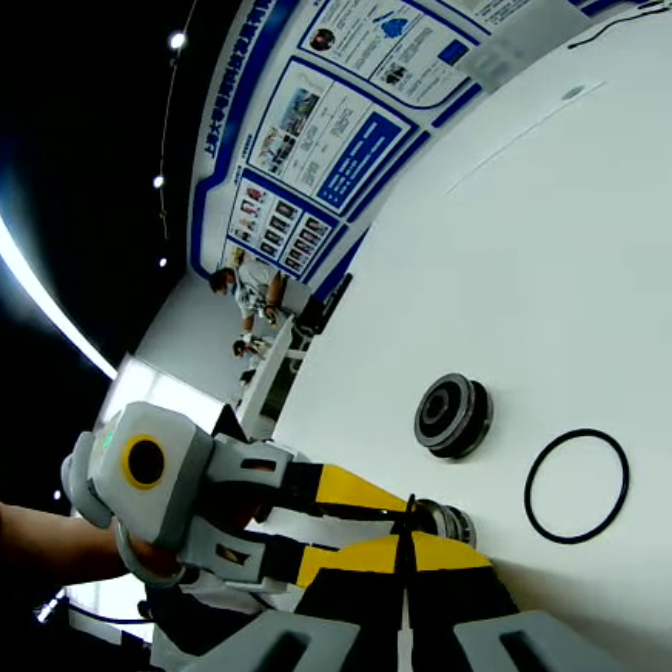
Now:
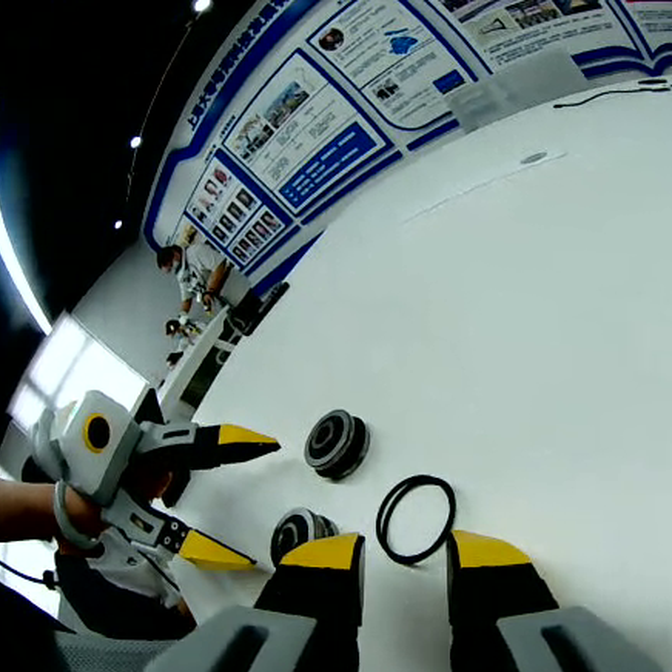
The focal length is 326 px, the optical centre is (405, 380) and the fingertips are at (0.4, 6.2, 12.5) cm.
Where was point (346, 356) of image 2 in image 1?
[438, 319]
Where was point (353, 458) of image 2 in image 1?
[477, 428]
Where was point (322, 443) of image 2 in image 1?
[437, 416]
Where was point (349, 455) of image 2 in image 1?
[472, 425]
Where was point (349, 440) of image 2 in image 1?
[471, 406]
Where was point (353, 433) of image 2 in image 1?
[474, 398]
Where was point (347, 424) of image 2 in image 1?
[465, 389]
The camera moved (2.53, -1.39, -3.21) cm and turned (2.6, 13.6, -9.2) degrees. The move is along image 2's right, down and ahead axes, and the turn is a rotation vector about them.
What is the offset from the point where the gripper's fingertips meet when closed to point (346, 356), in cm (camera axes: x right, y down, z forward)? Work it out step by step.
Same point in image 1: (438, 319)
Lens distortion: too large to triangulate
Estimated depth ≈ 29.2 cm
Right of the camera = (x − centre x) × depth / focal length = (346 − 405) × 29.2 / 326 = -5.3 cm
Down from the camera = (y − centre y) × depth / focal length = (356 − 380) × 29.2 / 326 = -2.1 cm
From the fingertips = (right, down, depth) − fingertips = (-5.3, -2.1, 29.2) − (0.4, 6.2, 12.5) = (-5.7, -8.3, 16.7) cm
Between the fingers? no
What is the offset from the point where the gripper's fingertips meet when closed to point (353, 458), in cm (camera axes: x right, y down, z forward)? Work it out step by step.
Same point in image 1: (477, 428)
Lens distortion: too large to triangulate
Estimated depth ≈ 18.9 cm
Right of the camera ≈ -3.1 cm
Down from the camera ≈ 4.7 cm
From the fingertips = (right, down, depth) − fingertips = (-3.1, 4.7, 18.9) − (0.4, 6.2, 12.5) = (-3.5, -1.5, 6.4) cm
Between the fingers? no
